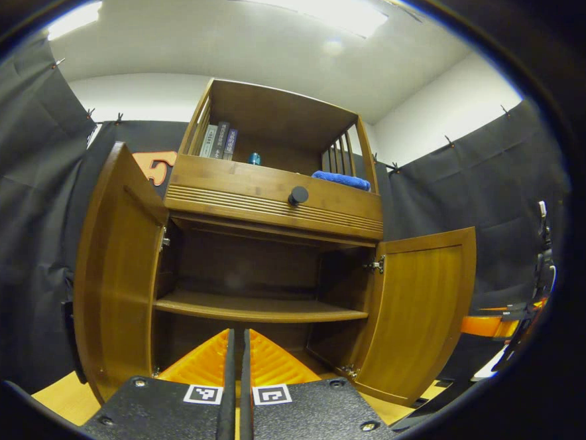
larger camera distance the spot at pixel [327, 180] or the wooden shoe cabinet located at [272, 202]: the spot at pixel [327, 180]
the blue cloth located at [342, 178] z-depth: 23 inches
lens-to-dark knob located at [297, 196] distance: 17 inches
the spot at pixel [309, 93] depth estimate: 76 inches
